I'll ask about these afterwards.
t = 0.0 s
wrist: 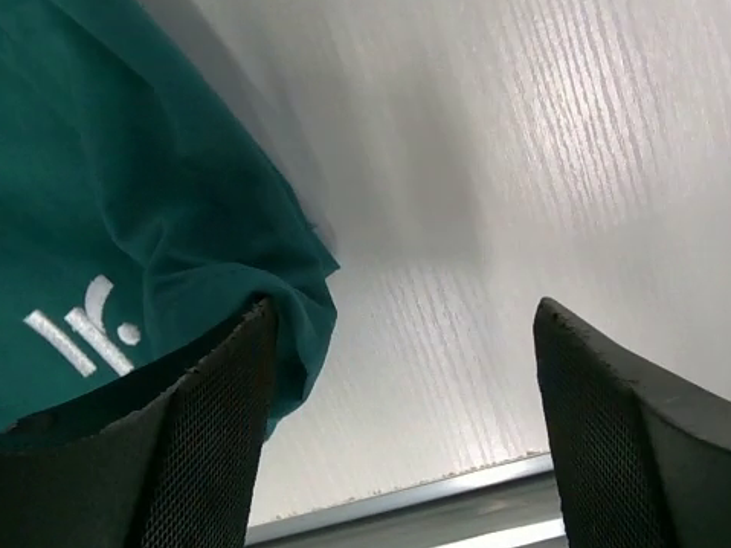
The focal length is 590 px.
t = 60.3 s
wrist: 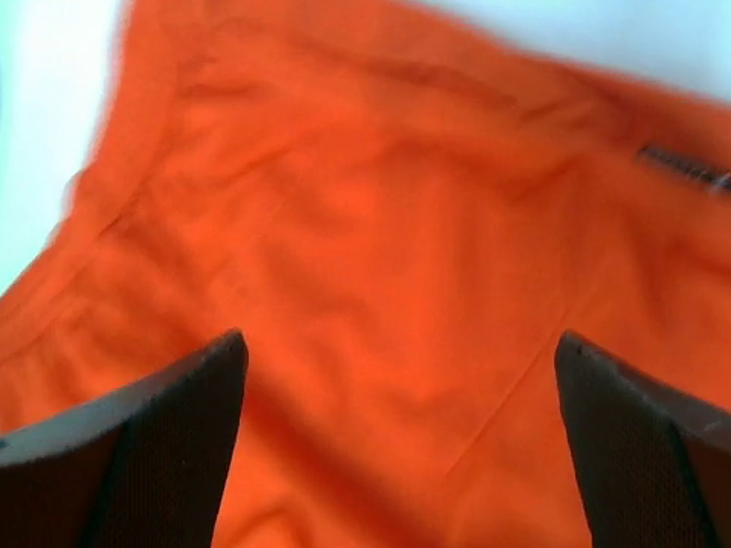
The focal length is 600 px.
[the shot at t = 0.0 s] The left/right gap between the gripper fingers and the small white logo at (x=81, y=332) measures 10.6 centimeters to the left.
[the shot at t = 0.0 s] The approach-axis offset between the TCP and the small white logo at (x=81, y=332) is 2.7 centimeters.
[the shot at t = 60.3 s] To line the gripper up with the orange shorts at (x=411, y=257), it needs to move 0.6 centimeters to the right.
